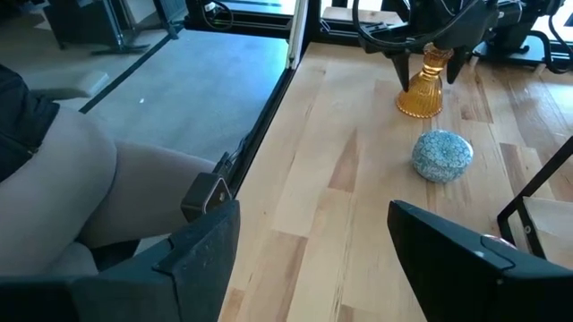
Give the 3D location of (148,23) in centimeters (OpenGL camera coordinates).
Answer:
(-125.7, 119.1, -249.9)

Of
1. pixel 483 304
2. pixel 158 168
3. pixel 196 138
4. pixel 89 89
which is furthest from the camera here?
pixel 196 138

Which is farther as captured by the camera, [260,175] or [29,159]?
[29,159]

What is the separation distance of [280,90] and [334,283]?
31.7 cm

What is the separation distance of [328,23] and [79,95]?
2.021 ft

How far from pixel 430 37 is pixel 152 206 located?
1.961 ft

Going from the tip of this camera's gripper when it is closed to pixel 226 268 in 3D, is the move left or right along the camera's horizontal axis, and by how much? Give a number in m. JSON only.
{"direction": "left", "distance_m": 0.031}

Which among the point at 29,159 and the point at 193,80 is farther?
the point at 193,80

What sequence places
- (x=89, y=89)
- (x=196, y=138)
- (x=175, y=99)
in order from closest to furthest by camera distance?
(x=89, y=89)
(x=196, y=138)
(x=175, y=99)

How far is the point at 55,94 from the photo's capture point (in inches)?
26.62

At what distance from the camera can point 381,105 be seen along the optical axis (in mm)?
451

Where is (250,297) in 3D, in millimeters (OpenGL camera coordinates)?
(-39, -129, -269)

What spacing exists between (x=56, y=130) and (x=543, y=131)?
2.605 feet

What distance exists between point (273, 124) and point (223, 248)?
351 mm

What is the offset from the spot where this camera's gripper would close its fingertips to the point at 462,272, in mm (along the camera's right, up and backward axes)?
(30, -8, 42)

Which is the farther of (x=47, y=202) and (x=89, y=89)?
(x=89, y=89)

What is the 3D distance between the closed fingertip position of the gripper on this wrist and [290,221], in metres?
0.219

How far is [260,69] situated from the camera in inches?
78.59

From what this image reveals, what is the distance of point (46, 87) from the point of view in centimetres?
67.9

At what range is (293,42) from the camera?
52.4 cm

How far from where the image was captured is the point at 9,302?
0.034m

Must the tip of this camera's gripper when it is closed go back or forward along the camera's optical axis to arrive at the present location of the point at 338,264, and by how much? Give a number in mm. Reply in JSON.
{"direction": "forward", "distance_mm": 180}

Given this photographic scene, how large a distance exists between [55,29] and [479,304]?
3032mm

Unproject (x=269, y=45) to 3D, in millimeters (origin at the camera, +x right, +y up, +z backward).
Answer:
(-176, 879, -2206)

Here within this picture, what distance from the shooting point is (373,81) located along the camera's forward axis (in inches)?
19.46

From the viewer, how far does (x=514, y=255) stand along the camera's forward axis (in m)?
0.065

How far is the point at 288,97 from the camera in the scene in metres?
0.470
